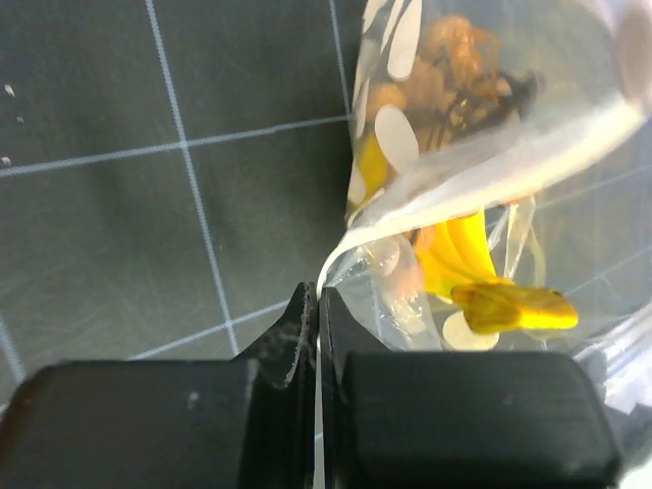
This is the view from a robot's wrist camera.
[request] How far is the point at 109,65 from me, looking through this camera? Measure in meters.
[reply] It's roughly 0.19 m from the lens.
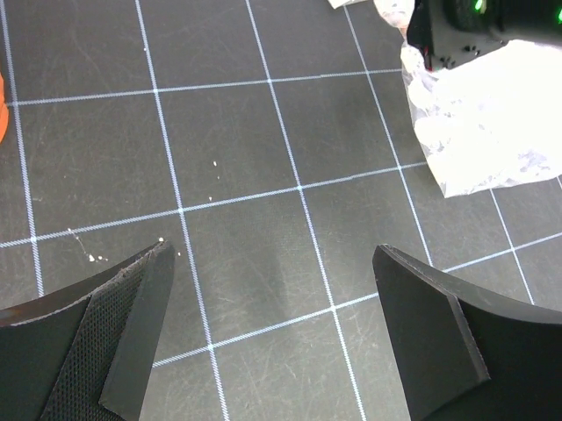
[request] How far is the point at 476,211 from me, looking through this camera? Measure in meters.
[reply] It's roughly 0.35 m from the lens.
